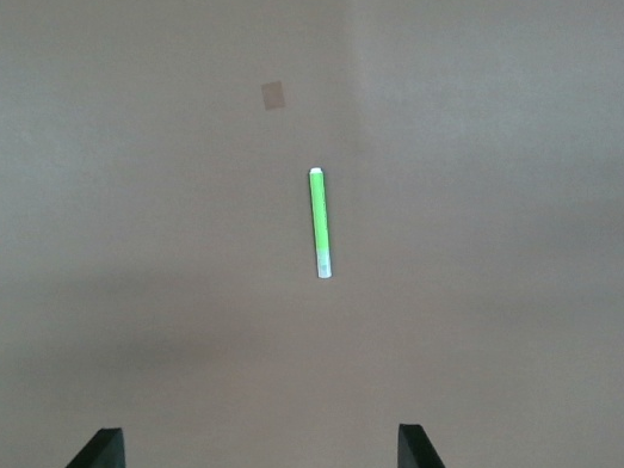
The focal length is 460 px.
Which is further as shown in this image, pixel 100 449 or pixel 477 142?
pixel 477 142

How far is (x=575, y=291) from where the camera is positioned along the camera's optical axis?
58.9 cm

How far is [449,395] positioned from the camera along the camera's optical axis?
1.962 feet

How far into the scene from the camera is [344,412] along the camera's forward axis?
23.44 inches

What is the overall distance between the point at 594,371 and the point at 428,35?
1.548 ft

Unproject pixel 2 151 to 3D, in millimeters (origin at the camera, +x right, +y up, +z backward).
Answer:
(-370, 99, -541)

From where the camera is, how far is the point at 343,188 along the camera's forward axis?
0.563 meters

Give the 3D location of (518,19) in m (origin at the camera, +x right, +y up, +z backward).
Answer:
(0.235, 0.244, -0.548)

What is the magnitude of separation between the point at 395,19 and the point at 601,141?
0.285 meters

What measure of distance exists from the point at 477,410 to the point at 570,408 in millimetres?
123

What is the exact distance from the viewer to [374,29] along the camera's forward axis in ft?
1.783

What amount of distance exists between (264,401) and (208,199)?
0.882ft

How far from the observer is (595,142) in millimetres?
569

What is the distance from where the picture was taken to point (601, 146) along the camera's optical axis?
0.569 meters

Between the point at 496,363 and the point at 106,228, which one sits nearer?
the point at 106,228

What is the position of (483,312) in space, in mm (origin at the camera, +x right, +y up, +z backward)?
(216, -99, -587)

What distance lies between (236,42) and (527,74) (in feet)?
1.114

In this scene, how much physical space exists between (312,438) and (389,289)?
0.735ft

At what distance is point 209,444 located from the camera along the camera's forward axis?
593 mm

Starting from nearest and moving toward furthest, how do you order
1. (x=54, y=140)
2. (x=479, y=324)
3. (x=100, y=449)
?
(x=100, y=449) → (x=54, y=140) → (x=479, y=324)

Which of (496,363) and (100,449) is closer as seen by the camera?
(100,449)

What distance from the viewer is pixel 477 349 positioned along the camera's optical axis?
592mm

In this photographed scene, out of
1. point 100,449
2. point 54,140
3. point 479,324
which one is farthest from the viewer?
point 479,324
